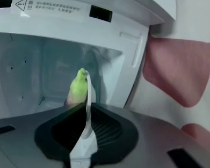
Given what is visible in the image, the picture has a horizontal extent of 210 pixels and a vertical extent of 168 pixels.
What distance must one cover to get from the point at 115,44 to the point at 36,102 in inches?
14.24

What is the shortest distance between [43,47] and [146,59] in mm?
326

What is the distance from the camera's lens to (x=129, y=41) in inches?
3.21

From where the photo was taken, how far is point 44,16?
41mm

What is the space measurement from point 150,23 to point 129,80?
3.01 inches

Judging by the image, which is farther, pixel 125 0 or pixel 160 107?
pixel 160 107

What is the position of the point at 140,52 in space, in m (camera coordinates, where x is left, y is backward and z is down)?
(-0.045, -0.094, -0.036)

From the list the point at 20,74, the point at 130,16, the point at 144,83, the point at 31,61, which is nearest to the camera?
the point at 130,16

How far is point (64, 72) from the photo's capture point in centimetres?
32.1

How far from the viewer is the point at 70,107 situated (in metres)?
0.090

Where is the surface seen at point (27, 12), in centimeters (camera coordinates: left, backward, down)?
(6.7, -3.2, -5.9)

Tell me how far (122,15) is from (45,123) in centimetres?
12.4

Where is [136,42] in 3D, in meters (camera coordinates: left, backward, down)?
(-0.039, -0.086, -0.046)

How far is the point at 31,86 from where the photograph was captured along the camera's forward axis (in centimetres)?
22.6

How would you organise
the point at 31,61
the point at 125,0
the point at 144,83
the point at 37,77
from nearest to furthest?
the point at 125,0 < the point at 144,83 < the point at 31,61 < the point at 37,77

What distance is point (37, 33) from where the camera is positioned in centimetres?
4.6

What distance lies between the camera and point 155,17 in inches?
2.36

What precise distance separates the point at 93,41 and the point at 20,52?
223mm

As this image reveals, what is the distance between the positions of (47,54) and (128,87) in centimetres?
31.6

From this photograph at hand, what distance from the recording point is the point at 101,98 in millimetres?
139

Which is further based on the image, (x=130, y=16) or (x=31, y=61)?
(x=31, y=61)

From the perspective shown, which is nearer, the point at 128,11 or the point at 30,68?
the point at 128,11

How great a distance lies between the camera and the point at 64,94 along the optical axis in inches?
14.54
